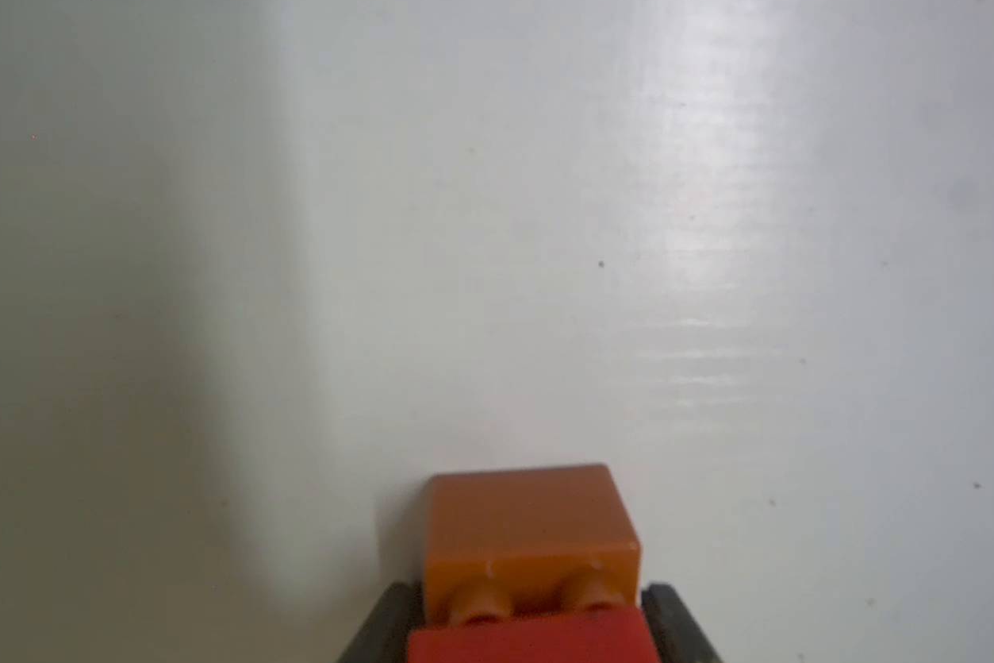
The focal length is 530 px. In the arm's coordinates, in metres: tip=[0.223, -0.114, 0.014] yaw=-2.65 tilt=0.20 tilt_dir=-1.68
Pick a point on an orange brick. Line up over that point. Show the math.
Orange brick: at (527, 528)
Going straight down, the gripper lands at: (528, 584)
Gap right in the picture ≈ -0.001 m
Gap up in the picture ≈ 0.023 m
Picture right, in the arm's axes = (cos(yaw), sin(yaw)) = (cos(-2.65), sin(-2.65)) = (-0.882, -0.472)
Picture up, in the arm's axes = (-sin(yaw), cos(yaw)) = (0.472, -0.882)
Move = gap right × picture right + gap up × picture up = -0.001 × (-0.882, -0.472) + 0.023 × (0.472, -0.882) = (0.012, -0.020) m
New position = tip + move = (0.223, -0.114) + (0.012, -0.020) = (0.235, -0.134) m
Length of the move = √(0.012² + (-0.020)²) = 0.023 m
Lined up before the move (within 0.02 m)? 0.023 ≥ 0.02, so no
